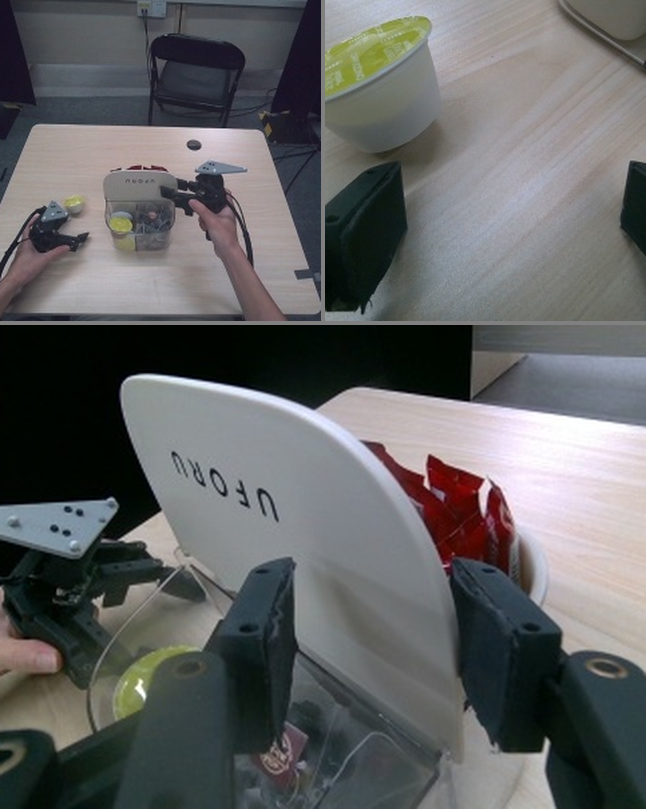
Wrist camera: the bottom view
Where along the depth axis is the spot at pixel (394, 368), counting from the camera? About 1174 millimetres
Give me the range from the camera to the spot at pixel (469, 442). About 448 millimetres
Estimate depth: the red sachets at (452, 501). About 149 millimetres
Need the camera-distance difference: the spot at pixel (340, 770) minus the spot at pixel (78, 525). About -144 millimetres
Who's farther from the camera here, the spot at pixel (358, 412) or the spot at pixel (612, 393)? The spot at pixel (612, 393)
